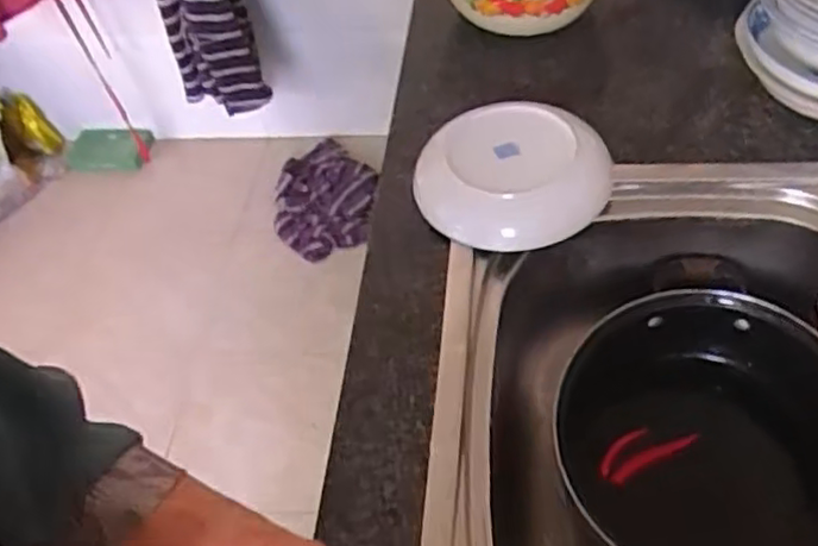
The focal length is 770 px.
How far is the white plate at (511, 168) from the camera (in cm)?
67.4
